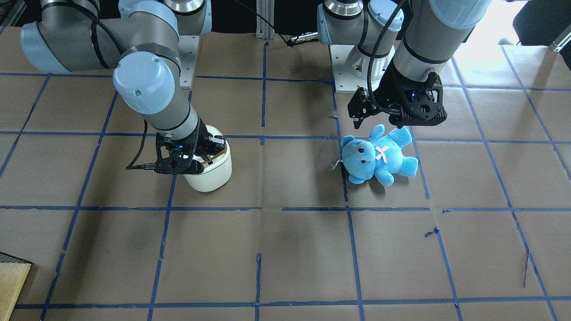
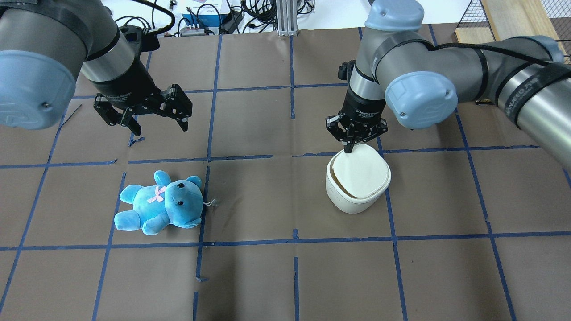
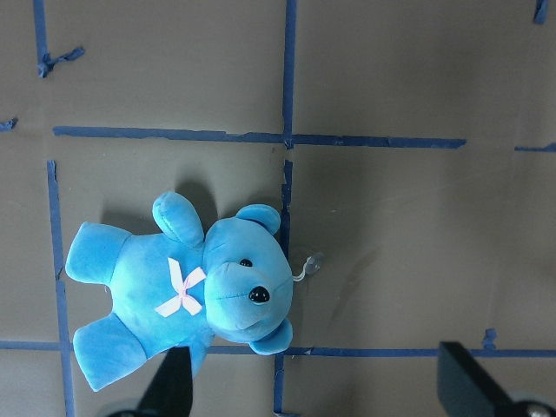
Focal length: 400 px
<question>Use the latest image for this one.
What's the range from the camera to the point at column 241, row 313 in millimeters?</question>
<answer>Roughly 338 mm from the viewpoint.</answer>
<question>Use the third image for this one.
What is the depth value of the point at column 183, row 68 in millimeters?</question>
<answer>Roughly 395 mm from the viewpoint.</answer>
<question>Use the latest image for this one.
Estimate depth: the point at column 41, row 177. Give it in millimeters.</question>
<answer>That's 413 mm.</answer>
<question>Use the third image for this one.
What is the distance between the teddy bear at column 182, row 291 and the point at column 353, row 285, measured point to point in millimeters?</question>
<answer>Just about 185 mm.</answer>
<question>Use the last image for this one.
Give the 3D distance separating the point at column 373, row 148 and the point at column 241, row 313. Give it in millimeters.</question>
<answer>I'd say 212 mm.</answer>
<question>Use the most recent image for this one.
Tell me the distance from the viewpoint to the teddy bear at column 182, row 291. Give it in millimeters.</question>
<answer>Depth: 378 mm.</answer>
